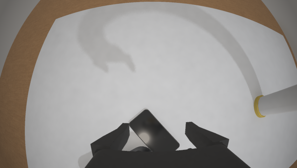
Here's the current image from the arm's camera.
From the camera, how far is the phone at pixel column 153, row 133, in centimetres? Roughly 31.1 cm.
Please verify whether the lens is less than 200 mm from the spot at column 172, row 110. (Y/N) N
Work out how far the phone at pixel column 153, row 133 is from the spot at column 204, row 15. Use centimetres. Roughly 54.9 cm.
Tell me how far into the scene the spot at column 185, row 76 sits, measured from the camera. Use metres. About 0.368 m.
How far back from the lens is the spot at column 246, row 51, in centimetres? The camera is 39.8 cm from the spot at column 246, row 51.
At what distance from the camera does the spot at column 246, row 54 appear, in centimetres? 39.4 cm from the camera.
